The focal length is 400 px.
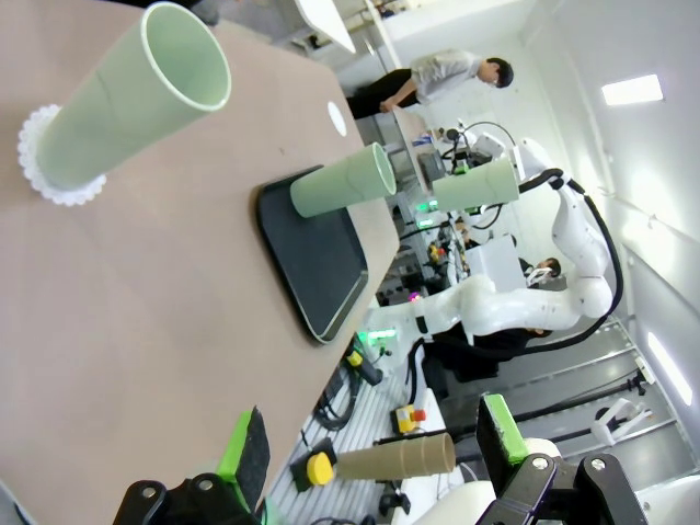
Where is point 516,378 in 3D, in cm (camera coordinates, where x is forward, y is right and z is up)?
(402.3, 183.9, -127.6)

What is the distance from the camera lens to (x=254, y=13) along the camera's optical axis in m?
2.835

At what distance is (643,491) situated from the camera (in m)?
2.030

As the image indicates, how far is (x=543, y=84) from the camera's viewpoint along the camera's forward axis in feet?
13.952

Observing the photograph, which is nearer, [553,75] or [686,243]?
[686,243]

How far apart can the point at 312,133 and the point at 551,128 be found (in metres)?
4.622

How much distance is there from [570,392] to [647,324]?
1174 millimetres

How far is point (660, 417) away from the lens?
2529 millimetres

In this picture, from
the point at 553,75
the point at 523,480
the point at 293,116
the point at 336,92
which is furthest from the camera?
the point at 553,75

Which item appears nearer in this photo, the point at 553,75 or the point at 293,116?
the point at 293,116

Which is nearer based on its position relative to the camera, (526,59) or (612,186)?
(612,186)

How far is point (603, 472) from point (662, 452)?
3.618 m

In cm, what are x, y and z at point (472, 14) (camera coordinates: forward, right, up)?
(339.4, 124.8, 252.7)

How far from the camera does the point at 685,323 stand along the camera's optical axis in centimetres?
264.7

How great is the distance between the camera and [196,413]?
0.346 metres

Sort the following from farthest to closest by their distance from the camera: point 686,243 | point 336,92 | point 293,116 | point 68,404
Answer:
1. point 686,243
2. point 336,92
3. point 293,116
4. point 68,404

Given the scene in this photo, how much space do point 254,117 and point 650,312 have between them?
4345 mm

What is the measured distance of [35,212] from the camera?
0.241 m

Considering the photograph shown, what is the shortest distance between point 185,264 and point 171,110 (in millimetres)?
212

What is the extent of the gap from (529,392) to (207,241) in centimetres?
415.9

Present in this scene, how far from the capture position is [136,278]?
0.328 metres

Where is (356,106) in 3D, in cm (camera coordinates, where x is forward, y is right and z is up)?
(284.8, 4.9, 116.8)

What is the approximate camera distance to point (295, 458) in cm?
69.5
